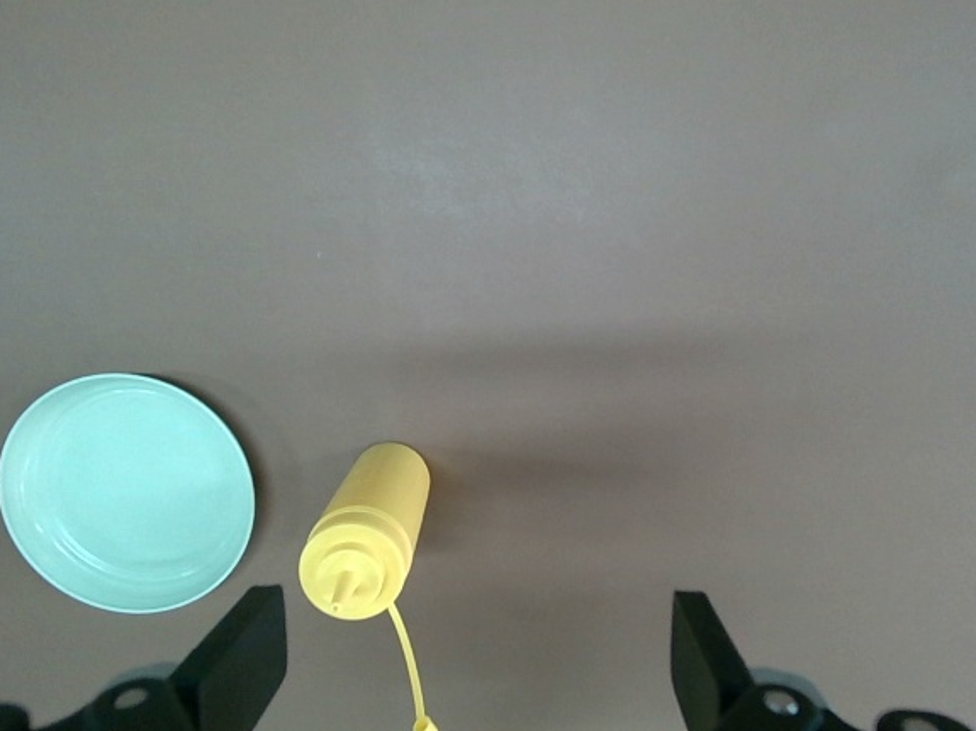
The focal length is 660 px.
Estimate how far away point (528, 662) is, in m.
0.574
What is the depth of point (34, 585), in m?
0.550
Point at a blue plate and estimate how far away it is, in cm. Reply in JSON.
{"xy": [123, 480], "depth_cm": 53.0}
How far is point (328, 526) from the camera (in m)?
0.383
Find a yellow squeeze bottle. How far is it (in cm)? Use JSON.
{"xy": [360, 548], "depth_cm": 37.9}
